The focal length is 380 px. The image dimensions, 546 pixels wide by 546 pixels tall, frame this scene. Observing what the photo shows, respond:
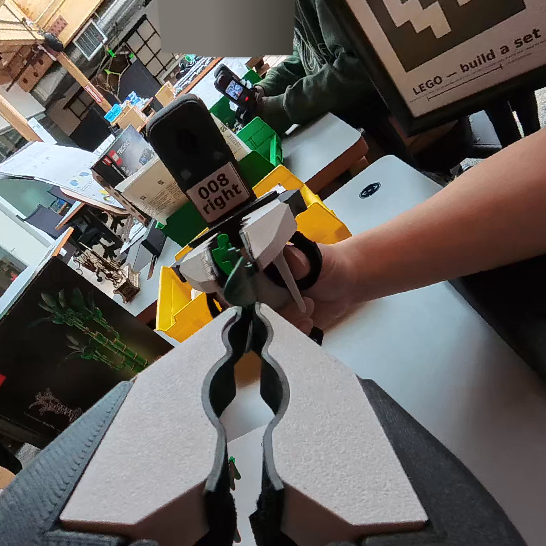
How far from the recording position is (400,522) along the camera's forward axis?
0.059 meters

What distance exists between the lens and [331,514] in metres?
0.059

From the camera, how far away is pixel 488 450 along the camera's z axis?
273mm

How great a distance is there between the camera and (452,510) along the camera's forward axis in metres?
0.061

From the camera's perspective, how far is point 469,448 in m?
0.281

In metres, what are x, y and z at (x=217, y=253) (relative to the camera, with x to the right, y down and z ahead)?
(-0.024, -0.007, 0.163)

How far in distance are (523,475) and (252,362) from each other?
13.29 inches

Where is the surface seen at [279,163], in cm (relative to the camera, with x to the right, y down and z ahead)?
(1.0, -21.6, 84.7)

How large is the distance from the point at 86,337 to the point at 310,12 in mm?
895

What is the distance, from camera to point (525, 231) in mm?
320

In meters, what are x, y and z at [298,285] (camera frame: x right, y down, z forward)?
(0.016, 0.011, 0.264)

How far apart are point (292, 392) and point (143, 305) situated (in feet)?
2.815

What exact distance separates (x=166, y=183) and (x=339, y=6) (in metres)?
0.420

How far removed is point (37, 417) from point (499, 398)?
0.438 metres

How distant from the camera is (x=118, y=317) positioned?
0.491 m

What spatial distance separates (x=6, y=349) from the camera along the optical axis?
377 millimetres

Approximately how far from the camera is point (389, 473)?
0.223 feet
